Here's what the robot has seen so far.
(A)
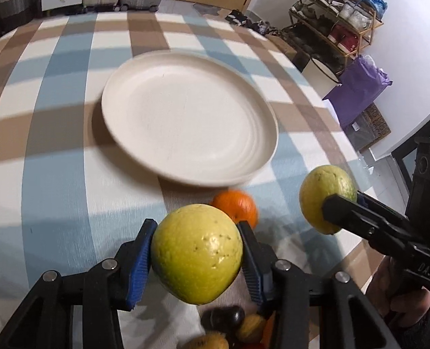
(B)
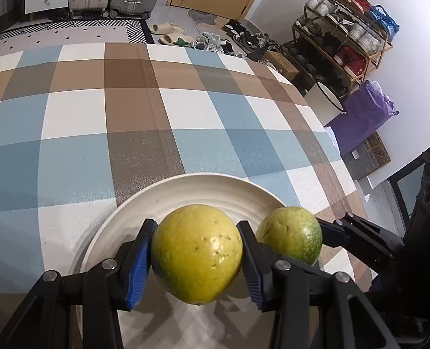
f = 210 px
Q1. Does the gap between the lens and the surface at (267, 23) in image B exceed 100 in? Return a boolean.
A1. false

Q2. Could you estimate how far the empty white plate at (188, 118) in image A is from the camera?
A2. The photo places the empty white plate at (188, 118) in image A at a depth of 9.0 in.

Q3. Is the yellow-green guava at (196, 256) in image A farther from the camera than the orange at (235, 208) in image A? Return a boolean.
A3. false

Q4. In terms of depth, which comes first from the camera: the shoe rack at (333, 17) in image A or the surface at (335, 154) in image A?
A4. Depth-wise, of the shoe rack at (333, 17) in image A and the surface at (335, 154) in image A, the nearer is the surface at (335, 154) in image A.

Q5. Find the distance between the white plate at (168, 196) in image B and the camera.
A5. From where the picture was taken, the white plate at (168, 196) in image B is about 5.9 in away.

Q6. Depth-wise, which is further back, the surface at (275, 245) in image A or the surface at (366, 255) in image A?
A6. In terms of distance to the camera, between the surface at (275, 245) in image A and the surface at (366, 255) in image A the larger belongs to the surface at (366, 255) in image A.

